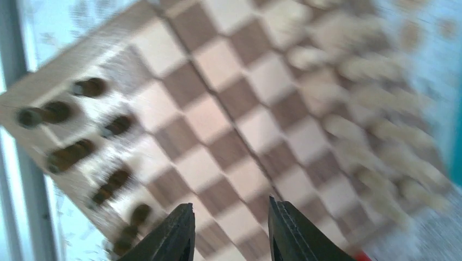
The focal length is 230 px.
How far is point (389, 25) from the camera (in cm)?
20.7
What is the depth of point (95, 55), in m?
0.166
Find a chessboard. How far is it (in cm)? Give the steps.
Location: (228, 142)
Endpoints: (7, 130), (425, 130)
Size in the image = 425 - 7 = 418 px
Actual size ≈ 34.3 cm
Distance from the camera = focal length · actual size / size in the image = 230 · 34.3 / 418 = 18.9 cm
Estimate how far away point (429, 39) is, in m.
0.214
